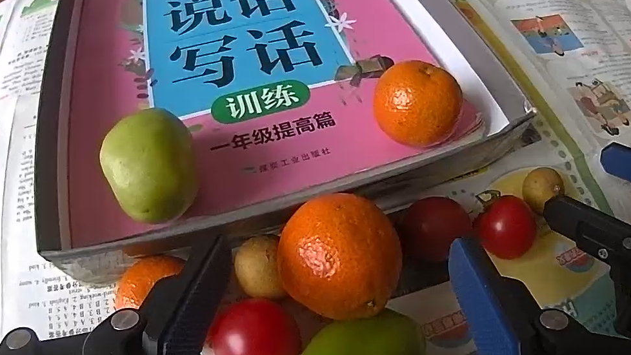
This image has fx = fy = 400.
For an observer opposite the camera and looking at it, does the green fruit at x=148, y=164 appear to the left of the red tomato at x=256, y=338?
No

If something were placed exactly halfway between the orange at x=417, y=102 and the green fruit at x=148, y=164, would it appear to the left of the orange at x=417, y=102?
Yes

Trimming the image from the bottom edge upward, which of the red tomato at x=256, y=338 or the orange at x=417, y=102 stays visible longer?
The orange

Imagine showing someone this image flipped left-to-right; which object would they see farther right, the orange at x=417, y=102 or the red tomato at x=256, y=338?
The red tomato

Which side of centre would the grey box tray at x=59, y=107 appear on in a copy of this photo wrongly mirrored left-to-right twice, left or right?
Left

